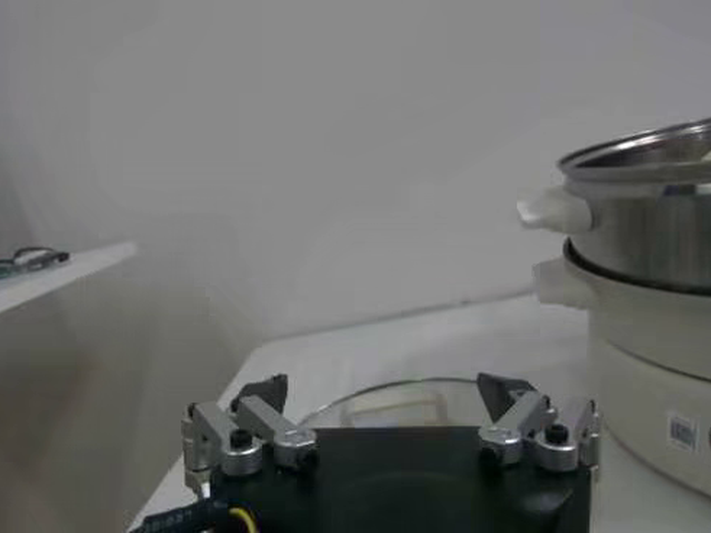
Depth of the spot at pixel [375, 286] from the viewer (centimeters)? It's about 74.1 centimeters away.
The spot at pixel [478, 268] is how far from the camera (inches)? I'd estimate 28.4 inches.
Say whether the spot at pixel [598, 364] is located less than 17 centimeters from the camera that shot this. no
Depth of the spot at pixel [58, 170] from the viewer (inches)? 29.1 inches or so.
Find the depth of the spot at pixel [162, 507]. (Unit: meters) 0.415 meters, roughly.
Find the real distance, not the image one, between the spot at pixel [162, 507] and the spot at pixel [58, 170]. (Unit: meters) It comes to 0.568 meters.
